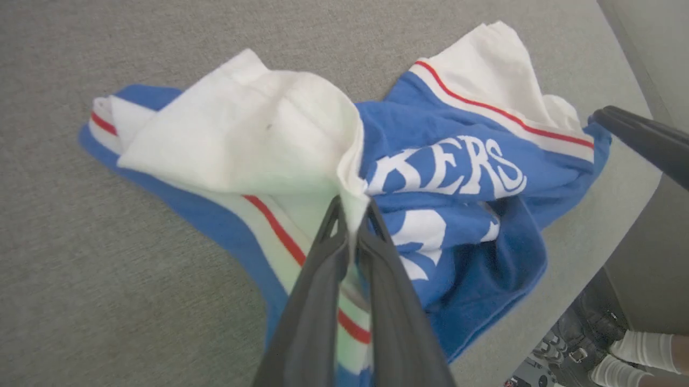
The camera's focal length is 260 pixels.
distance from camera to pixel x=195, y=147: 0.118m
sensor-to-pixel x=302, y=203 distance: 0.120m
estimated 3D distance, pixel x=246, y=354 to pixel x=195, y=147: 0.112m
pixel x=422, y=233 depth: 0.121m
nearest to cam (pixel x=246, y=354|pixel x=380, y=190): pixel x=380, y=190
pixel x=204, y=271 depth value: 0.137m
